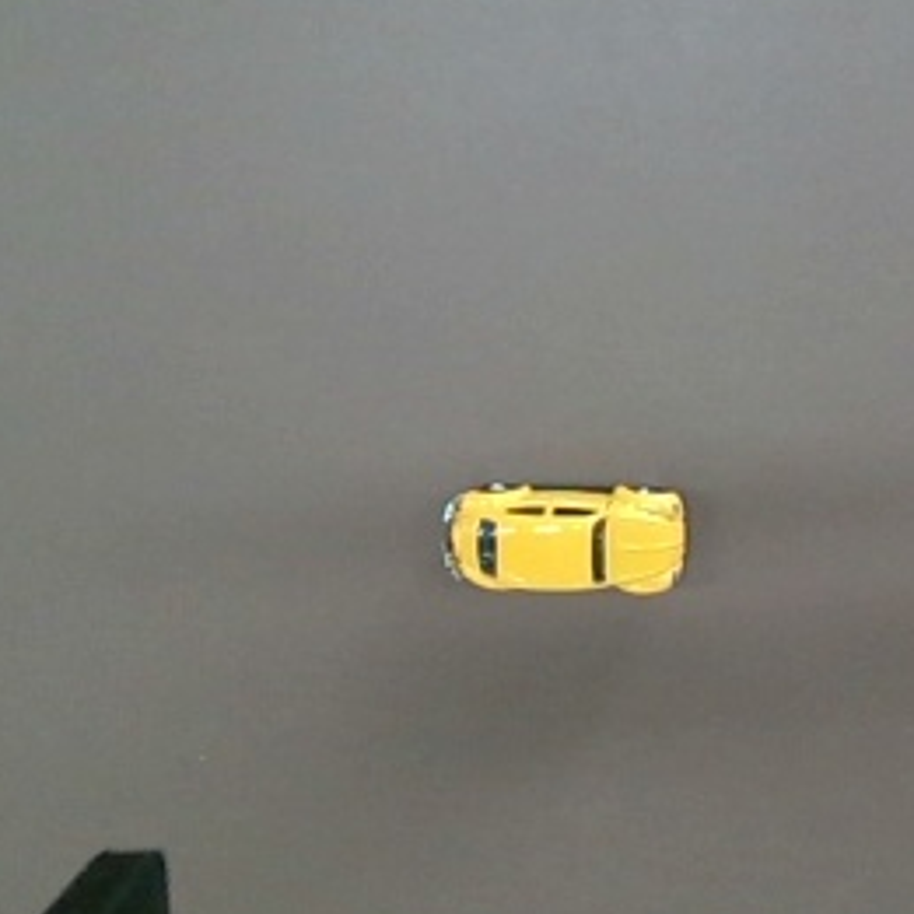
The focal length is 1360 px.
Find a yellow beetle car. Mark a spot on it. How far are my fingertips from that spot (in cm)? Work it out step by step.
Where the fingertips would meet: pixel (573, 871), depth: about 16.4 cm
Yellow beetle car: pixel (551, 537), depth: about 59.8 cm
Ahead = object depth - fingertip depth = 59.8 - 16.4 = 43.4 cm
Right of the fingertips: about -3.7 cm
Down from the fingertips: about 1.7 cm
Distance = sqrt(ahead^2 + right^2 + down^2) = sqrt(43.4^2 + (-3.7)^2 + 1.7^2) = 43.6 cm
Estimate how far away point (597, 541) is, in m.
0.60
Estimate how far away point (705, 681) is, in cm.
64.5
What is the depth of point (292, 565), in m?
0.64
